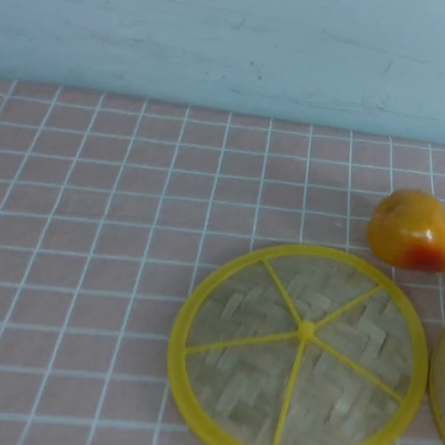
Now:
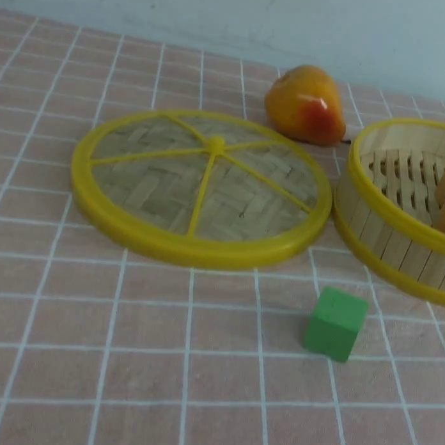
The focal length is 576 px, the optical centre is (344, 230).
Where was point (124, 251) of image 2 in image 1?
out of view
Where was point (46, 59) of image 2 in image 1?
[153, 173]
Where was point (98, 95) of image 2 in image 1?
[200, 222]
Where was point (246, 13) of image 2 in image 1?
[356, 90]
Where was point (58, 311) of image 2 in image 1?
out of view
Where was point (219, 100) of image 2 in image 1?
[322, 207]
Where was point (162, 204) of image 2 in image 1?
[249, 410]
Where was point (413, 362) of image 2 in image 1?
out of view
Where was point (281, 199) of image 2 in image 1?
[370, 389]
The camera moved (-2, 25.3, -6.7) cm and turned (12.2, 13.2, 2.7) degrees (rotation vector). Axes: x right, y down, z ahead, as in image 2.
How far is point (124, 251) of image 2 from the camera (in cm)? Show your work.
Match in image 1: out of view, so can't triangulate
Depth by eye ≈ 42.7 cm
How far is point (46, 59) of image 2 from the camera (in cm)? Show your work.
Match in image 1: (153, 173)
Lens distortion: small
Corrected for the turn = (153, 173) rotated by (-12.2, -13.2, -2.7) degrees = (-11, 311)
Shift in y = 311 − 59 = 252 px
Pixels from centre = 311 − 230 = 81 px
Depth = (focal length × move down − pixels from centre × move ahead) ÷ shift = (576 × 25.3 − 81 × (-6.7)) ÷ 252 = (14572.8 − (-542.7)) ÷ 252 = 15115.5 ÷ 252 = 60.0 cm
